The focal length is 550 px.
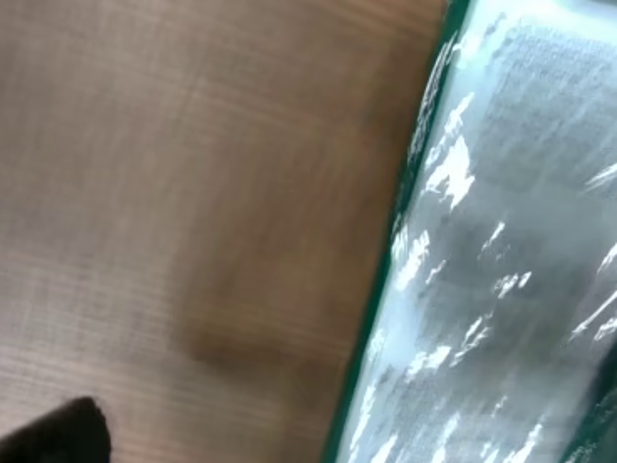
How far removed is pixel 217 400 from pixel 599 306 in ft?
0.283

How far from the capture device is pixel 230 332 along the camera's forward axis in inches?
4.87

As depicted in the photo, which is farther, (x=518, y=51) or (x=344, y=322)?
(x=344, y=322)

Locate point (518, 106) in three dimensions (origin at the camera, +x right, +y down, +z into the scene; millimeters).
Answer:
(39, -23, 96)

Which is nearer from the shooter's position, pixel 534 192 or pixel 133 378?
pixel 534 192

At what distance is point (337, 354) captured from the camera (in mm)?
123

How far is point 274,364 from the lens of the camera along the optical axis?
0.409 feet

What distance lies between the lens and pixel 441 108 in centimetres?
10.0

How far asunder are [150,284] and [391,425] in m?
0.059

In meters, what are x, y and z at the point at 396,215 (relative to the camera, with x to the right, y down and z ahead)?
(0.019, -0.003, 0.114)

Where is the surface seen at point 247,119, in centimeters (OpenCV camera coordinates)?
(-1.2, -2.2, 11.3)

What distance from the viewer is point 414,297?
10.5 centimetres

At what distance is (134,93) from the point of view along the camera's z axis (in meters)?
0.113

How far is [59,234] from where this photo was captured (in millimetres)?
121

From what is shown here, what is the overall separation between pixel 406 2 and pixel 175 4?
0.044 meters

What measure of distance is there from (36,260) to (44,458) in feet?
0.171

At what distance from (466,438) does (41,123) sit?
10.8 cm

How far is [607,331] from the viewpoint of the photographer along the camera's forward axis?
0.105m

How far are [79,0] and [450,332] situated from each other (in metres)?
0.095

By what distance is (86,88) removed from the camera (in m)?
0.113
